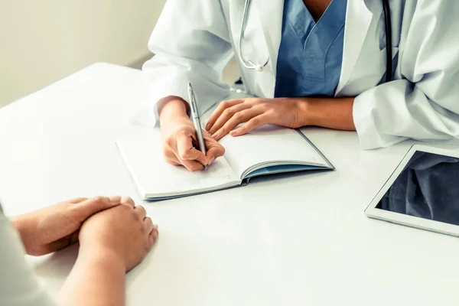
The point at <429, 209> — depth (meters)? It's 1.16 m away.
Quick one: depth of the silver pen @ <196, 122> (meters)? The camera is 1.29 m from the silver pen @ <196, 122>.
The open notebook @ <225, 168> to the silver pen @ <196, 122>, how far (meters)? 0.09 m
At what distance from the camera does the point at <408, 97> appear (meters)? I'd estimate 1.37 m.
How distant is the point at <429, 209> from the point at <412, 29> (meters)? Roughly 0.30 m in a straight line.
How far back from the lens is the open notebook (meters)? Somewhere near 1.26 m.
